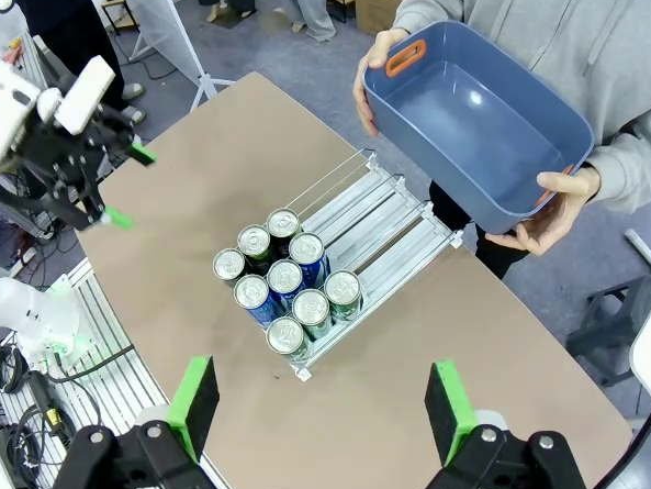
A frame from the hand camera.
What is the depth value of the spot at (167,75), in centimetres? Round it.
The camera is 223 cm from the spot at (167,75).

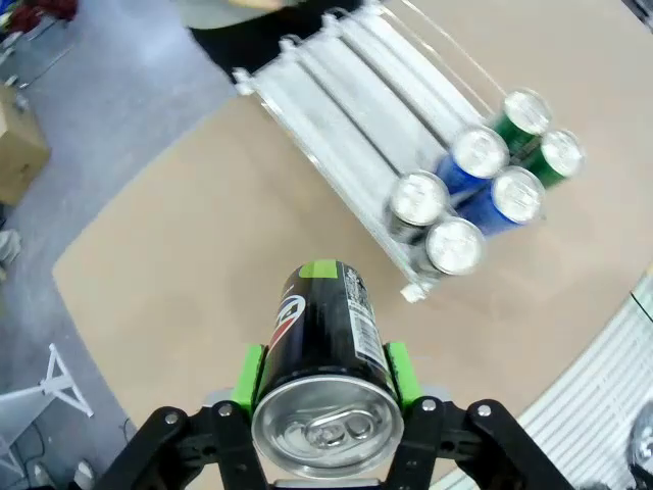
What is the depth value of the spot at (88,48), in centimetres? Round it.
The camera is 159 cm from the spot at (88,48).

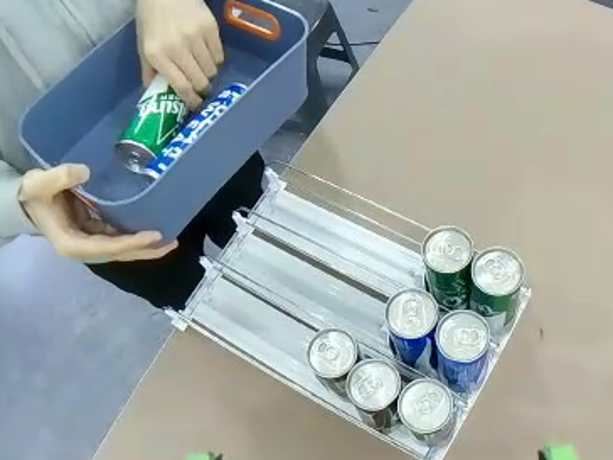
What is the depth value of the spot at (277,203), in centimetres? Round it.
The camera is 82 cm from the spot at (277,203).

